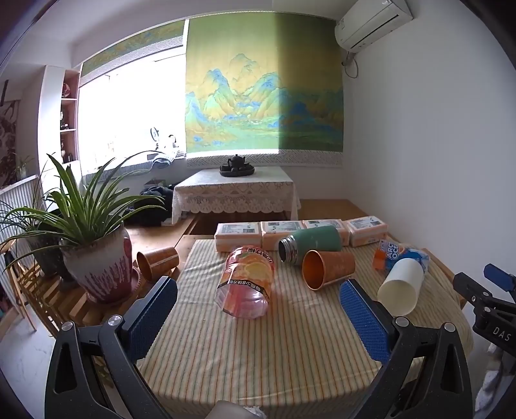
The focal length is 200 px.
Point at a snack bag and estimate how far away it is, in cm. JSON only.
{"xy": [251, 264], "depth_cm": 28.6}
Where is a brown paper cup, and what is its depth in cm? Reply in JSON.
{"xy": [337, 268], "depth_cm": 31.6}
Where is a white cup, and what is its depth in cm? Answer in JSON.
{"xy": [398, 293], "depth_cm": 24.0}
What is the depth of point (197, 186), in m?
1.09
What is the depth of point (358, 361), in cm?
18.9
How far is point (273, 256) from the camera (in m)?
0.44
